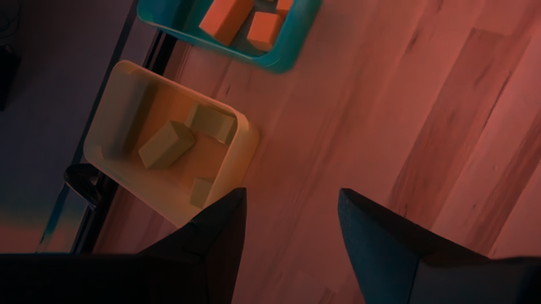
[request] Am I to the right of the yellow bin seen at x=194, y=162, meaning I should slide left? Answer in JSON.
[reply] {"result": true}
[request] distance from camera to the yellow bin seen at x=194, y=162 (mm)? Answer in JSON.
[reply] {"result_mm": 337}
